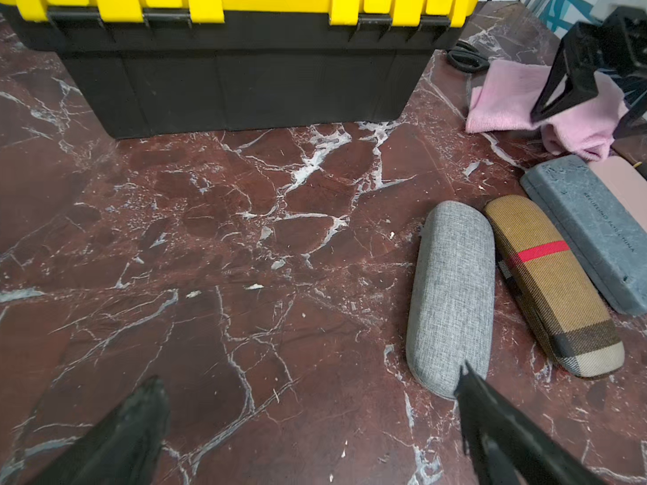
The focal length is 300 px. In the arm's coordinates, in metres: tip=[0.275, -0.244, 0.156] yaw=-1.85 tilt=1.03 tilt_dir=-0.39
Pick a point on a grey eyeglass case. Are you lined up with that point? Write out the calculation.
Grey eyeglass case: pixel (450, 321)
Going straight down, the gripper lands at: (276, 401)
Error right in the picture ~ 0.127 m
Error up in the picture ~ 0.048 m
Picture right, in the arm's axes = (cos(yaw), sin(yaw)) = (cos(-1.85), sin(-1.85)) = (-0.276, -0.961)
Picture up, in the arm's axes = (-sin(yaw), cos(yaw)) = (0.961, -0.276)
Move = error right * picture right + error up * picture up = 0.127 * (-0.276, -0.961) + 0.048 * (0.961, -0.276) = (0.011, -0.135) m
Target = tip + move = (0.275, -0.244) + (0.011, -0.135) = (0.286, -0.379) m
Distance to move = sqrt(0.011**2 + (-0.135)**2) = 0.135 m
Lined up (within 0.02 m)? 0.135 >= 0.02, so no
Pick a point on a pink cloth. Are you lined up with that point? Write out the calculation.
Pink cloth: pixel (576, 132)
Going straight down, the gripper lands at: (276, 401)
Error right in the picture ~ 0.329 m
Error up in the picture ~ 0.250 m
Picture right, in the arm's axes = (cos(yaw), sin(yaw)) = (cos(-1.85), sin(-1.85)) = (-0.276, -0.961)
Picture up, in the arm's axes = (-sin(yaw), cos(yaw)) = (0.961, -0.276)
Move = error right * picture right + error up * picture up = 0.329 * (-0.276, -0.961) + 0.250 * (0.961, -0.276) = (0.149, -0.385) m
Target = tip + move = (0.275, -0.244) + (0.149, -0.385) = (0.424, -0.629) m
Distance to move = sqrt(0.149**2 + (-0.385)**2) = 0.413 m
Lined up (within 0.02 m)? 0.413 >= 0.02, so no
